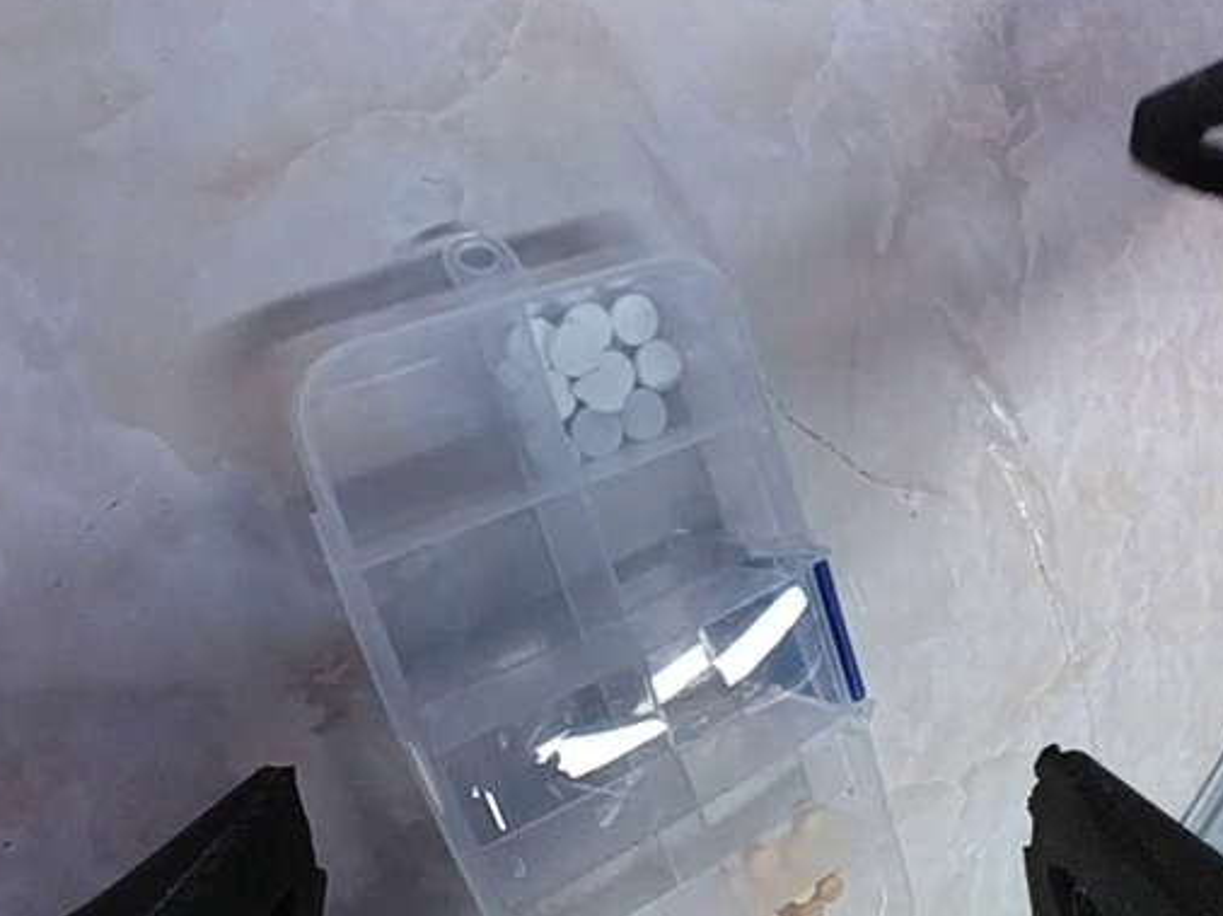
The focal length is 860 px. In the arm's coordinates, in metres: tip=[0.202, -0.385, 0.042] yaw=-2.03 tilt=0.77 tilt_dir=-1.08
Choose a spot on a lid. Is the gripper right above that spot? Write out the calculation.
Lid: at (586, 586)
Going straight down, the gripper lands at: (557, 752)
Error right in the image ≈ 0.006 m
Error up in the image ≈ 0.026 m
Image right, in the arm's axes = (cos(yaw), sin(yaw)) = (cos(-2.03), sin(-2.03)) = (-0.443, -0.896)
Image up, in the arm's axes = (-sin(yaw), cos(yaw)) = (0.896, -0.443)
Move = error right × image right + error up × image up = 0.006 × (-0.443, -0.896) + 0.026 × (0.896, -0.443) = (0.021, -0.017) m
New position = tip + move = (0.202, -0.385) + (0.021, -0.017) = (0.223, -0.402) m
Distance to move = √(0.021² + (-0.017)²) = 0.027 m
Lined up (within 0.02 m)? 0.027 ≥ 0.02, so no
